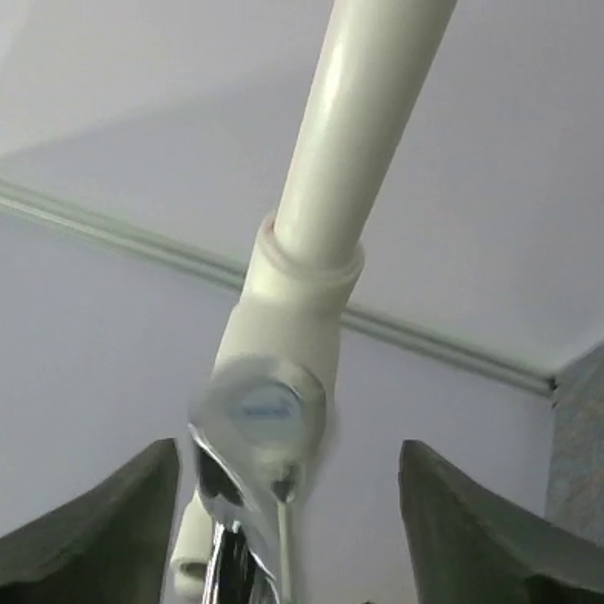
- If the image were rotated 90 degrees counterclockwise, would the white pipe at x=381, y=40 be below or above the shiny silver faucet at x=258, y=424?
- above
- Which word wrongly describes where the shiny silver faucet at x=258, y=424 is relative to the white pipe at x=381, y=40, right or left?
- right
